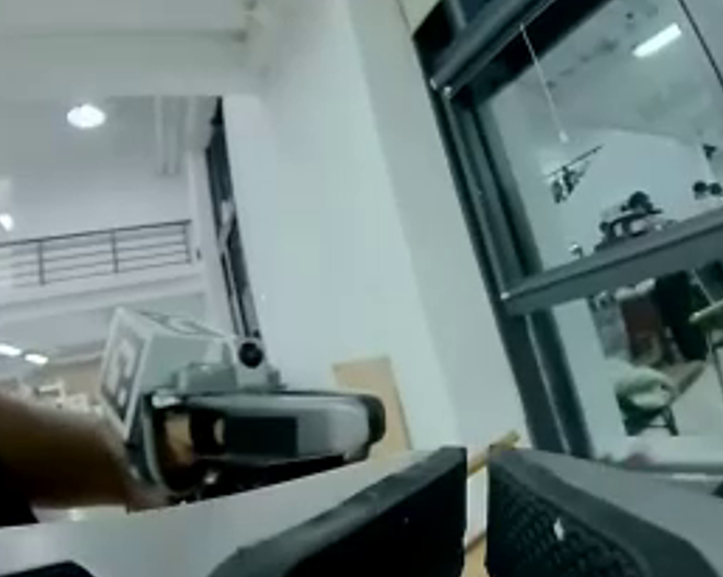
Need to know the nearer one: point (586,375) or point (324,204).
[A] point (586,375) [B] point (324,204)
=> [A]
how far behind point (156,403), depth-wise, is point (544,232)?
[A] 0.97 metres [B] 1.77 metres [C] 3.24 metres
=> [A]
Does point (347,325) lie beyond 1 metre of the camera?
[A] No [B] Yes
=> [B]
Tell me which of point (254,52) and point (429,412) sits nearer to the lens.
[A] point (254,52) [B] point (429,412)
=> [B]
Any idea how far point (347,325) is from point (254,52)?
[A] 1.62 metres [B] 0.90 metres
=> [A]
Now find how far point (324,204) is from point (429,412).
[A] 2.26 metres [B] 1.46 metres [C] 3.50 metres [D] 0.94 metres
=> [D]
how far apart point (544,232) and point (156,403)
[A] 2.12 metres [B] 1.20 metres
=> [B]
